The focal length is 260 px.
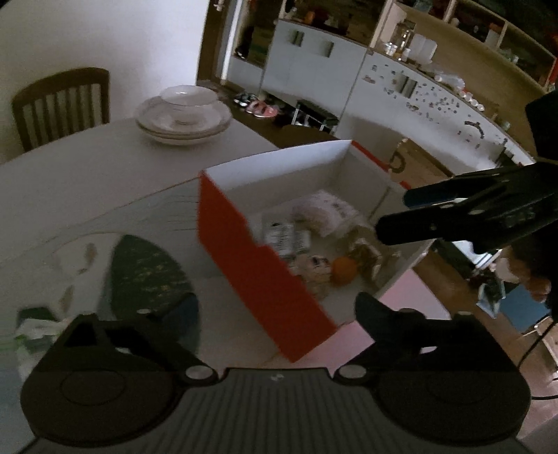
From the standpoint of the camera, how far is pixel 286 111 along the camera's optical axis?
2.312 metres

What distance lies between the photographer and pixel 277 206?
41.2 cm

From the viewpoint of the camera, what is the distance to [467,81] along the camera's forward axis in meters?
1.256

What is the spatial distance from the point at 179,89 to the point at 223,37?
8.866 feet

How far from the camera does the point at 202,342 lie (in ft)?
0.839

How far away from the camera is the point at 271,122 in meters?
2.279

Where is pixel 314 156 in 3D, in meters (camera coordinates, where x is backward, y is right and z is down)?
(-0.382, 0.055, -0.120)

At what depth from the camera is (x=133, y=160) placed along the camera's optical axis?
410 mm

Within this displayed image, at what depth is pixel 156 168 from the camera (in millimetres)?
411

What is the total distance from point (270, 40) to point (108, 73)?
1.898 metres

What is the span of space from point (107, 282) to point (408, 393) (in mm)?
320

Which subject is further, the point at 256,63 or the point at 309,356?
the point at 256,63

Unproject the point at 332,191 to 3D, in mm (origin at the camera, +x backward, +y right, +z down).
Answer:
(-481, 103, -82)

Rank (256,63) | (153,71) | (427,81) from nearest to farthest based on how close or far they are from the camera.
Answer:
(153,71) → (427,81) → (256,63)

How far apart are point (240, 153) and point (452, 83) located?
1711 mm

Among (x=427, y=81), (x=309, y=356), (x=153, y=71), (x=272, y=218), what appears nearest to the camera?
(x=309, y=356)

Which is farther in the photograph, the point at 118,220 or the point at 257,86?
the point at 257,86

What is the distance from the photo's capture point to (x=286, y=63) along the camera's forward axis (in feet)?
6.609

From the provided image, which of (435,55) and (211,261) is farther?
(435,55)

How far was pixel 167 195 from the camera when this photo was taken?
1.241 ft

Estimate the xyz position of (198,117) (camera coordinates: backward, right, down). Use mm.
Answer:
(-455, -155, -229)

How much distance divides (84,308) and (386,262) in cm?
41.2

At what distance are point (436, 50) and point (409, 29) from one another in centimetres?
26.8
